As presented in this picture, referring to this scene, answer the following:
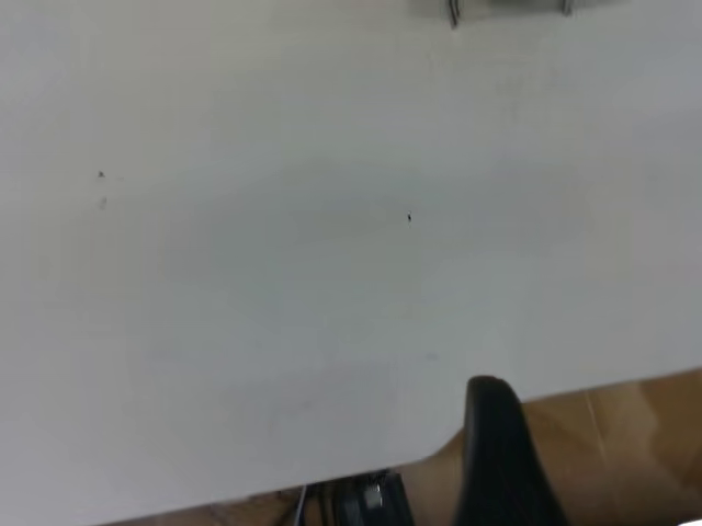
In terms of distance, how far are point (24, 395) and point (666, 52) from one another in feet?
1.639

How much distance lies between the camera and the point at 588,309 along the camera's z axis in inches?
17.34

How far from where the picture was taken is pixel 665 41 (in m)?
0.495

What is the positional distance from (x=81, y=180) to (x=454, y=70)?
27.6cm

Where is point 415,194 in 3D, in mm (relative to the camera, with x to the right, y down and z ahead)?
(39, -53, 465)

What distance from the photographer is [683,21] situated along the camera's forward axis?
0.499m

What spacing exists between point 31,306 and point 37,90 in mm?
161

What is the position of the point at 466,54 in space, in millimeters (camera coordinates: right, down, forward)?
(79, -159, 494)

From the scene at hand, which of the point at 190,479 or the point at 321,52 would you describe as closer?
the point at 190,479

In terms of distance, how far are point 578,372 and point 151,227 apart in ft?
0.977

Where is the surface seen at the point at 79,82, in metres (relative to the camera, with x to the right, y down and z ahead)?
(-0.202, -0.137, 0.491)

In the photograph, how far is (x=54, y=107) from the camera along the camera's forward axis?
19.13 inches

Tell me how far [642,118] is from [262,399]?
32.6 cm

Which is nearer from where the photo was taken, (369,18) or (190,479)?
(190,479)

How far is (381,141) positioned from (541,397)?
20.5 centimetres

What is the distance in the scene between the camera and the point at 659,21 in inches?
19.65

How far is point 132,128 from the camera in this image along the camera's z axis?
1.578ft

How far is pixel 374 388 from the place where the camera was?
1.403 feet

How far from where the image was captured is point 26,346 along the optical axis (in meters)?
0.439

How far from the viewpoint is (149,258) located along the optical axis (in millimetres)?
455
